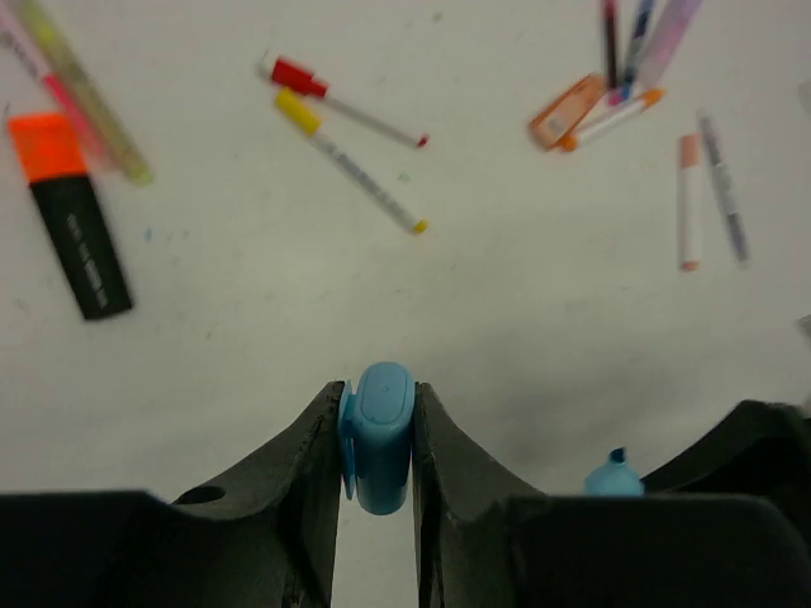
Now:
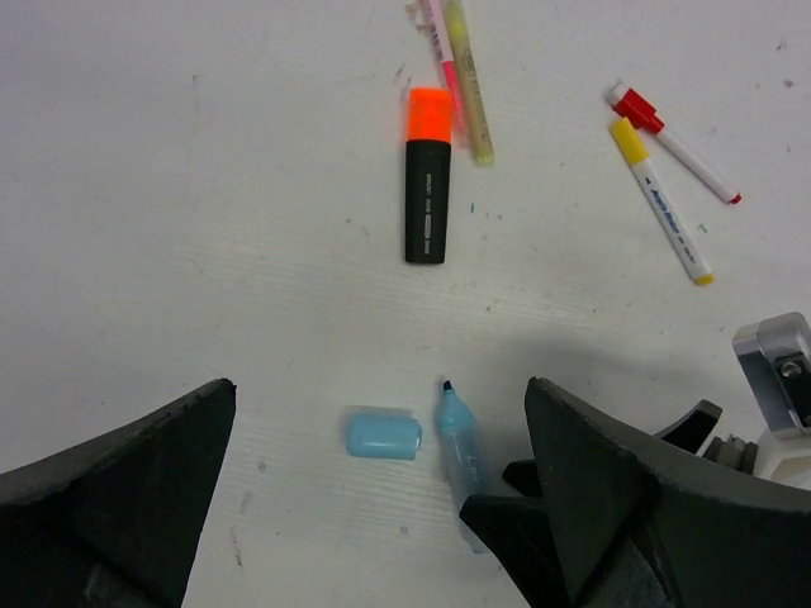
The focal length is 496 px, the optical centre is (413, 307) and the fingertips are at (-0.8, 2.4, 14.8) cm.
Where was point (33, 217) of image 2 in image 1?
out of view
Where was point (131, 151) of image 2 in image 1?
out of view
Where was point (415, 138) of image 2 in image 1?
[36, 180]
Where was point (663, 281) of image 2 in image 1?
[381, 242]
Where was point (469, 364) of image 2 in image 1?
[210, 401]
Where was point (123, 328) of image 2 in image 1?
out of view
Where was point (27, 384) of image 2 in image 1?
out of view
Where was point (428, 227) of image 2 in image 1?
[96, 274]
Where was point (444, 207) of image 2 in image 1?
[107, 247]
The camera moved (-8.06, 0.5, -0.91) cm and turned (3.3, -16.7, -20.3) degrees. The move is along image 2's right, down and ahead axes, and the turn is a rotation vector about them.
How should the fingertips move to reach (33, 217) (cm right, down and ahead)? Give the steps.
Same point in image 1: out of view, so can't triangulate
Estimated depth ≈ 27.8 cm
Right of the camera ≈ -21.6 cm
Down from the camera ≈ -5.2 cm
From the fingertips = (right, down, depth) - fingertips = (-21.6, -5.2, 27.8) - (-0.8, 2.4, 14.8) = (-20.8, -7.6, 13.0) cm
Between the fingers? no
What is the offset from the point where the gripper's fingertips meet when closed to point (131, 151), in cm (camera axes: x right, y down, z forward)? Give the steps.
Same point in image 1: out of view, so can't triangulate
Estimated depth ≈ 28.6 cm
Right of the camera ≈ -16.5 cm
Down from the camera ≈ -9.1 cm
From the fingertips = (right, down, depth) - fingertips = (-16.5, -9.1, 28.6) - (-0.8, 2.4, 14.8) = (-15.7, -11.5, 13.8) cm
Between the fingers? no
